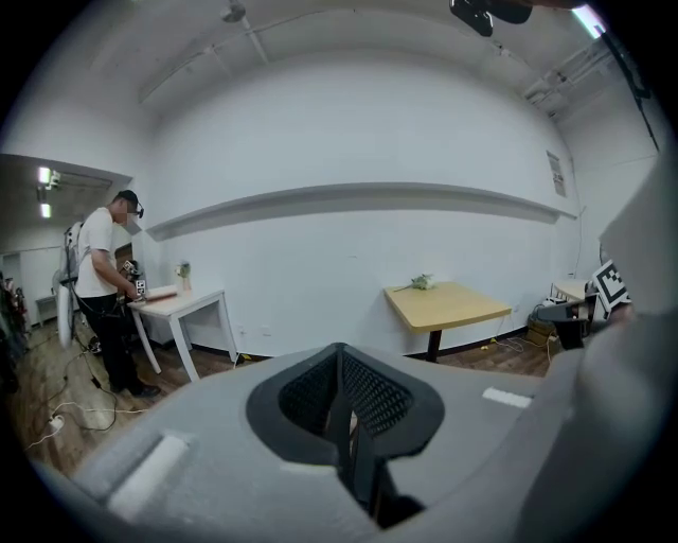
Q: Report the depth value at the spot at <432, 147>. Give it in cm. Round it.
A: 94cm
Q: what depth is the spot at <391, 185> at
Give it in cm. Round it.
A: 104cm
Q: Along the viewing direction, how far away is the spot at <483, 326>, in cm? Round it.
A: 122cm
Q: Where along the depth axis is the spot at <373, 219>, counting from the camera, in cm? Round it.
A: 117cm
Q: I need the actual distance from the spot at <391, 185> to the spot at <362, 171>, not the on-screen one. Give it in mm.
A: 227mm
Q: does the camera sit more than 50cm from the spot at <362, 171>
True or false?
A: true
